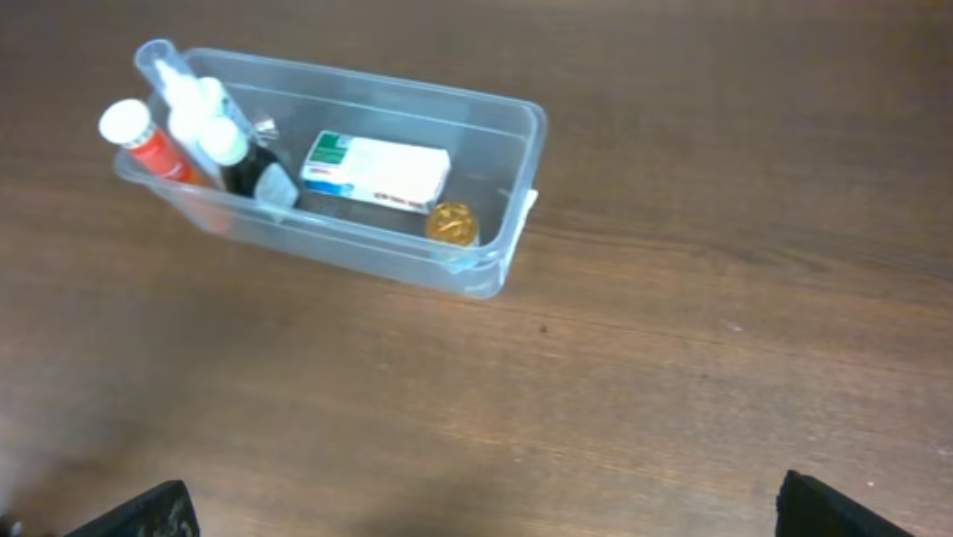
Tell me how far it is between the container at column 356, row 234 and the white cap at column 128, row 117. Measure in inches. approx 7.2 in
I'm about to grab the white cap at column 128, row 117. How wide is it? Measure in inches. Around 1.5 in across.
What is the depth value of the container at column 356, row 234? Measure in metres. Its depth is about 0.399 m.
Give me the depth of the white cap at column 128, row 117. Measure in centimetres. Looks like 39.4 cm.
